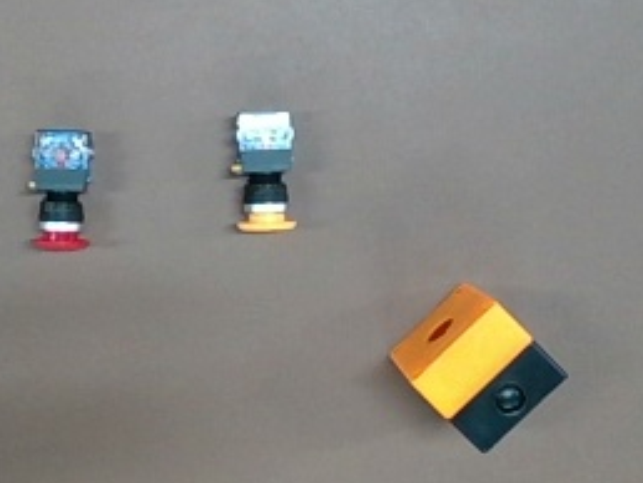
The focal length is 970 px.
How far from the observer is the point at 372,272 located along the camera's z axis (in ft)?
2.186

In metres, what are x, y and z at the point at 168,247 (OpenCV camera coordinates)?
(-0.104, 0.004, 0.646)

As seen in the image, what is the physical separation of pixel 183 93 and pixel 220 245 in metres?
0.105

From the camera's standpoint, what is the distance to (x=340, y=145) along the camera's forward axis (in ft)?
2.137

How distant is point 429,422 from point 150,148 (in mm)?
269

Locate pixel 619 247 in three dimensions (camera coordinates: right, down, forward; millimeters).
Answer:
(198, 4, 685)

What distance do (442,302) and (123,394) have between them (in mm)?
226

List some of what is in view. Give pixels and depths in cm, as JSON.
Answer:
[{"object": "box", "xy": [477, 362], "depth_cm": 60.2}]

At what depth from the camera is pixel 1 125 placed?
620mm

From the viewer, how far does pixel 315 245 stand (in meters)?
0.659

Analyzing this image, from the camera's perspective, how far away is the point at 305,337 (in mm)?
666

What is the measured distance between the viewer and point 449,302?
0.662m

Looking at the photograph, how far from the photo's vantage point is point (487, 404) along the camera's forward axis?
607 mm

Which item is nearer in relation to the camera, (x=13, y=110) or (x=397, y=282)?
(x=13, y=110)

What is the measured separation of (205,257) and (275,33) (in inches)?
6.15

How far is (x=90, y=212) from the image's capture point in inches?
25.04

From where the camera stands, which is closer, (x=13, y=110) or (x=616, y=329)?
(x=13, y=110)
